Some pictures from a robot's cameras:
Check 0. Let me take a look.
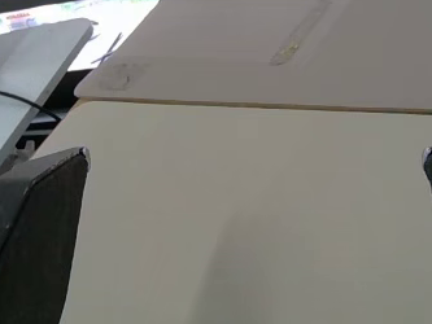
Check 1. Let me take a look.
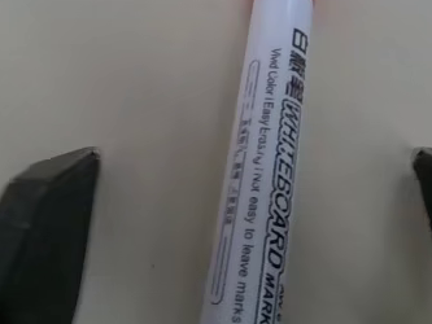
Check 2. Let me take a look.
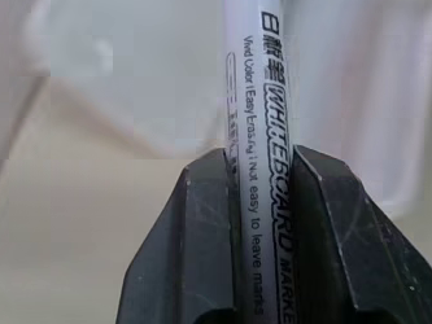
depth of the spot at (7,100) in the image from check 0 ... 53.1 cm.
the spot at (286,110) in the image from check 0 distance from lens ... 21.0 cm.
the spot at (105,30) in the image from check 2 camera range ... 19.7 cm.
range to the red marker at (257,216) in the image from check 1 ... 9.1 cm.
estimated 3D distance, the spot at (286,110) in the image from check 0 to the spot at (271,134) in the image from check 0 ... 1.5 cm.
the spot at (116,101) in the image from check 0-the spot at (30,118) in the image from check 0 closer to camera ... The spot at (116,101) in the image from check 0.
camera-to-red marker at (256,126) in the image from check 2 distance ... 9.1 cm.
